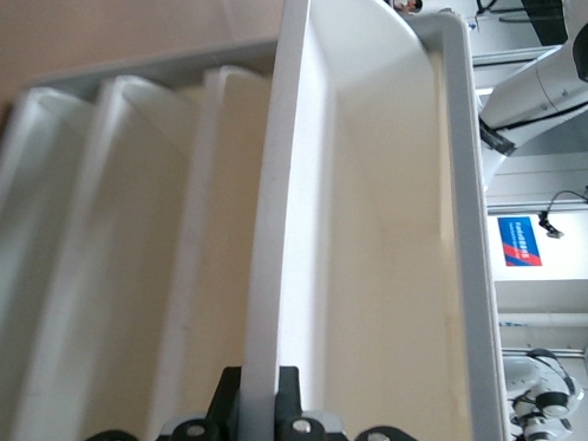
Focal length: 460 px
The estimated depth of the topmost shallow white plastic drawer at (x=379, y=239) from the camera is 31.0 centimeters.
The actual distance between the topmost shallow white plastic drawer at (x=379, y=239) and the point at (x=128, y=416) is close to 19.1 centimeters.
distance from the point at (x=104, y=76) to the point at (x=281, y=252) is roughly 20.8 centimeters
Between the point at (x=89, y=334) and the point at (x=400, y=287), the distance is 18.8 centimeters.
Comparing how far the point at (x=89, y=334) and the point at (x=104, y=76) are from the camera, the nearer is the point at (x=89, y=334).
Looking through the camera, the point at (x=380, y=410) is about 27.4 centimeters away.
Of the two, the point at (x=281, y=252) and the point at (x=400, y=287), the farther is the point at (x=400, y=287).
